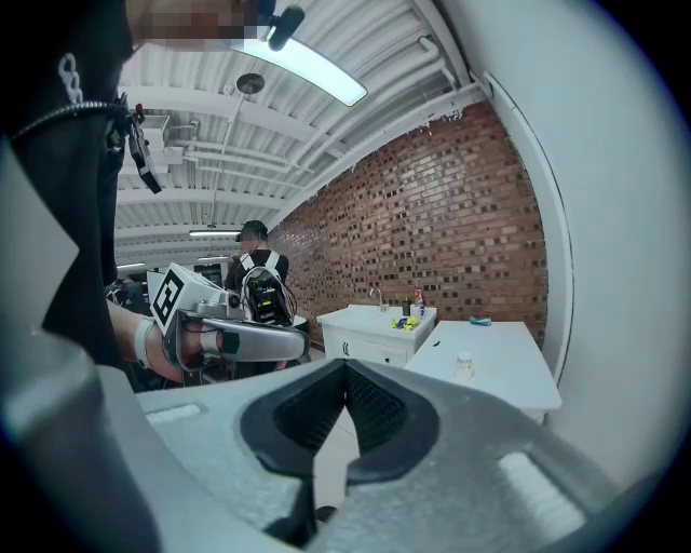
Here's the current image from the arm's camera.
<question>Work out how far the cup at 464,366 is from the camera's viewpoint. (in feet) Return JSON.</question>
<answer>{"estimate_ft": 1.5}</answer>
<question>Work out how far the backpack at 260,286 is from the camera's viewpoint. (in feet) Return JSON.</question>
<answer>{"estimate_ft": 3.0}</answer>
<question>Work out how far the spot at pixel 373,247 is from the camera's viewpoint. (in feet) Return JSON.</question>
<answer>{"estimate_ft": 5.3}</answer>
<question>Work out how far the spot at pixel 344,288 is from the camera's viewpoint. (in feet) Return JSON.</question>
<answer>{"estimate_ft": 6.3}</answer>
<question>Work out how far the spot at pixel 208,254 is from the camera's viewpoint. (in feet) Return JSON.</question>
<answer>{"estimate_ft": 12.3}</answer>
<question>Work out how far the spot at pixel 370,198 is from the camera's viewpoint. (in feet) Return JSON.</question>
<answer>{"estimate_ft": 5.2}</answer>
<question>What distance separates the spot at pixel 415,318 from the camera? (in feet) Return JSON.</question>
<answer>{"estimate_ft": 3.9}</answer>
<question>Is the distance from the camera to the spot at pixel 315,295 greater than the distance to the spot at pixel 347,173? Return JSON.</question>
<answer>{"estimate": true}</answer>
